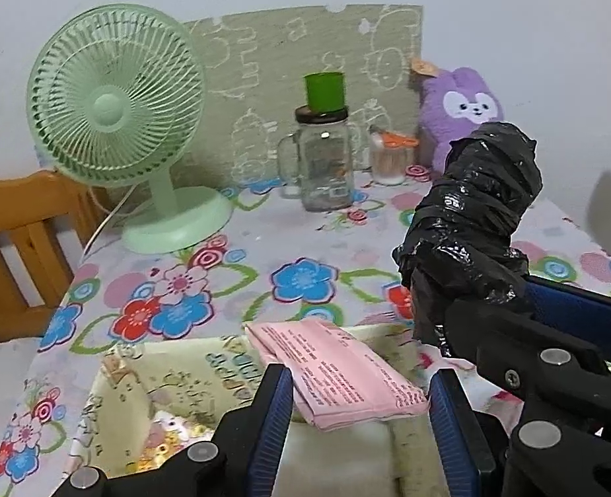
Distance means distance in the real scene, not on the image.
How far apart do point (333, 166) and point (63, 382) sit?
418 millimetres

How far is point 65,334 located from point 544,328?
0.471m

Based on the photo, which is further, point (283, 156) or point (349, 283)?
point (283, 156)

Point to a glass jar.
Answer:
(324, 166)

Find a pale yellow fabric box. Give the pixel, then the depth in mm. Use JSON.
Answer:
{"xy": [419, 470], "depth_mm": 190}

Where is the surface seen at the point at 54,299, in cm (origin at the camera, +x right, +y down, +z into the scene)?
(-52.8, 9.5, 72.7)

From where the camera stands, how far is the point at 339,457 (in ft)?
0.742

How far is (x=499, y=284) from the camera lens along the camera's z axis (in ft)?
0.365

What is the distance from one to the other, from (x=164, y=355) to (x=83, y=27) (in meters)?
0.345

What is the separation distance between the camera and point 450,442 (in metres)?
0.082

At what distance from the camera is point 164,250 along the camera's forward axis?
0.523m

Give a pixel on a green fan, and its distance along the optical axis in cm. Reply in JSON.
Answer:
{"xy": [115, 119], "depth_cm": 38.2}

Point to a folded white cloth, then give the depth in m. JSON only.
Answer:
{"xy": [333, 483], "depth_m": 0.214}

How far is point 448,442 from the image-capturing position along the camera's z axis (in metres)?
0.084

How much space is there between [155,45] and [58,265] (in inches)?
20.22

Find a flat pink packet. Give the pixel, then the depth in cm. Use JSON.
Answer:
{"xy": [341, 372], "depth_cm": 12.4}

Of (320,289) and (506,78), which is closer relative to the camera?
(320,289)

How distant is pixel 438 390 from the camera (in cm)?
10.3

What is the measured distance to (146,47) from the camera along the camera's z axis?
1.180 feet

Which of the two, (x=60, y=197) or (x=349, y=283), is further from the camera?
(x=60, y=197)

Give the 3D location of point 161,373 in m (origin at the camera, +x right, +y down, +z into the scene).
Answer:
(-0.095, 0.079, 0.244)

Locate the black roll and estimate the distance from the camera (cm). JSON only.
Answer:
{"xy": [476, 220], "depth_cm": 13.2}

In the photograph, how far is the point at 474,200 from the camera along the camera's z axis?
0.134 metres
